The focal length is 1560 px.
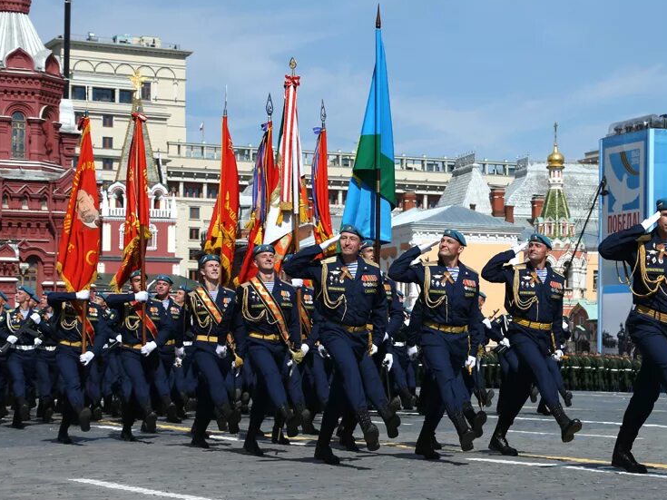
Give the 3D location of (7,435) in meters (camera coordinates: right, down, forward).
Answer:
(-3.82, 2.17, 18.30)

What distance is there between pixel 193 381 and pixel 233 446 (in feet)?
18.7

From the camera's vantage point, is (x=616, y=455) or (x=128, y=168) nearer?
(x=616, y=455)

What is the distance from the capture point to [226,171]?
2756 cm

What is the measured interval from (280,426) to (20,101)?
62.6 metres

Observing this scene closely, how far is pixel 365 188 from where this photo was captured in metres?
20.6

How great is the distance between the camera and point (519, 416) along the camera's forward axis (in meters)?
20.7

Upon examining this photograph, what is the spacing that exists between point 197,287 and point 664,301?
6.14 meters

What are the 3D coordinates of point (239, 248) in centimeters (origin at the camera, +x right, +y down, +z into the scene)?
(-294, -6, 4846)

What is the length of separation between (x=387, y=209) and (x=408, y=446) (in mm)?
6324

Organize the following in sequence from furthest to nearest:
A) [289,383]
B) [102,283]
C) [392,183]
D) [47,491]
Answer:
1. [102,283]
2. [392,183]
3. [289,383]
4. [47,491]

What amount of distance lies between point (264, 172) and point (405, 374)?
720 cm

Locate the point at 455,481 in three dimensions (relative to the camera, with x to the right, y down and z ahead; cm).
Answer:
(84, 160, 1074)

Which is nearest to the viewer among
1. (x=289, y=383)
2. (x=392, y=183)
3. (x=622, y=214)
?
(x=289, y=383)

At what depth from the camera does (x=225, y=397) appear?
14497 mm

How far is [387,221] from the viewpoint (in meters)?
20.0

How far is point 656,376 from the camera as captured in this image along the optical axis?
11144 mm

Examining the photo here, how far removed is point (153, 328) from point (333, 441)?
12.0 ft

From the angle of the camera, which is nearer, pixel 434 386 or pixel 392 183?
pixel 434 386

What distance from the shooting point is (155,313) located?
1810 cm

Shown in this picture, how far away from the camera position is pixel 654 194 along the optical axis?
175 feet

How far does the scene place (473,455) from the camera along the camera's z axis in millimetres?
13094

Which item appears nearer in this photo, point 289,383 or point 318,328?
point 318,328
